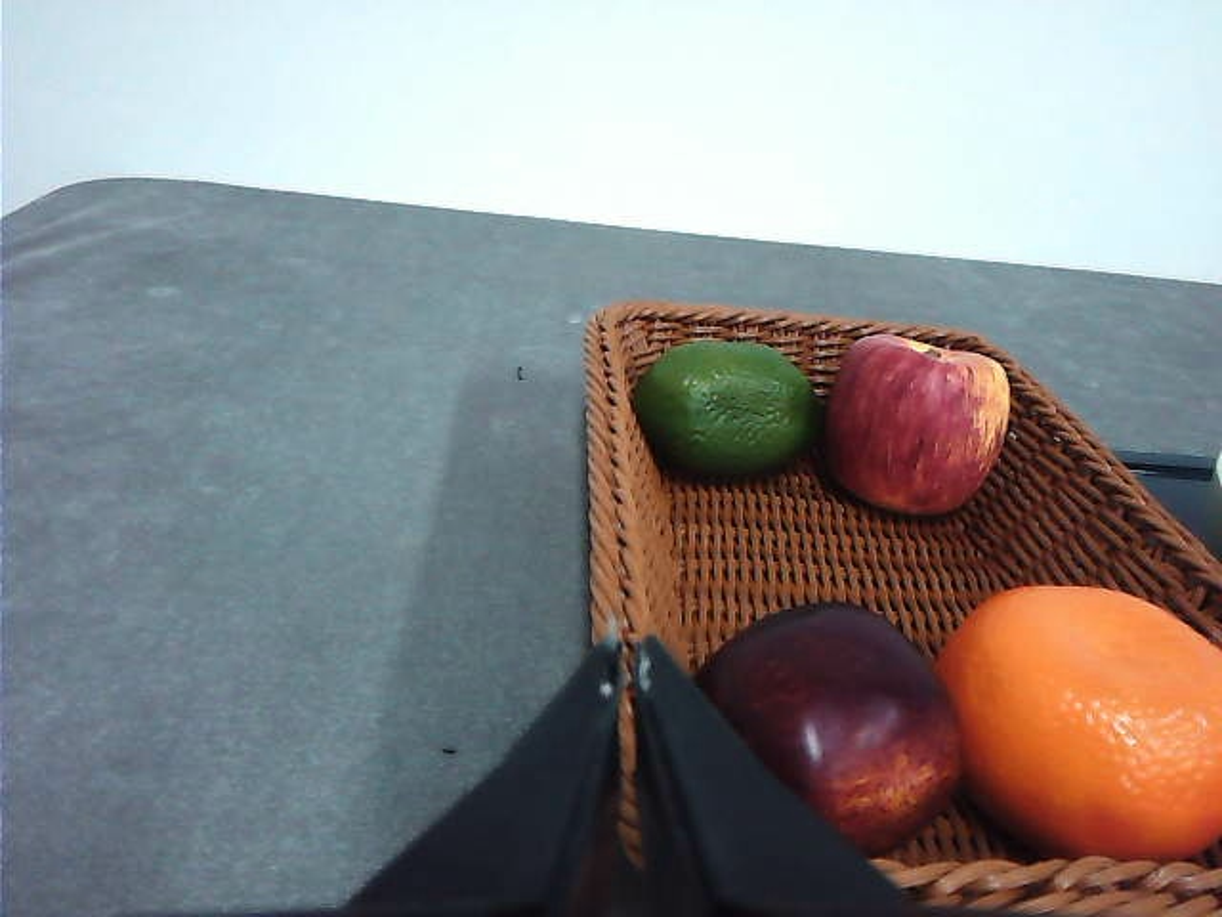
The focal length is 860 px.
> Say how far the apple @ [919, 411] is from the orange @ [1083, 688].
(A) 9.4 centimeters (B) 14.2 centimeters (C) 21.2 centimeters (D) 6.3 centimeters
(B)
> Can the hand, opened 3 centimeters, get around the apple @ [919, 411]?
(A) Yes (B) No
(B)
> Checking: how far is the orange @ [1083, 688] from my camera right now?
(A) 21.3 centimeters (B) 30.2 centimeters
(A)
